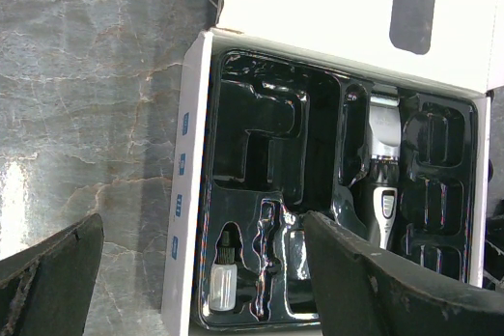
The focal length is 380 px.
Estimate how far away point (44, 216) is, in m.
0.270
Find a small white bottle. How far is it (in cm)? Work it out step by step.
Position in the image: (224, 270)
Endpoints: (221, 311), (225, 231)
Apparent span = sqrt((225 - 221)^2 + (311 - 231)^2) = 80 px
Real span: about 5.5 cm
Depth = focal length * real span / apparent span = 380 * 5.5 / 80 = 26.1 cm
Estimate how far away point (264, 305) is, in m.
0.267
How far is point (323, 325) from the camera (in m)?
0.125
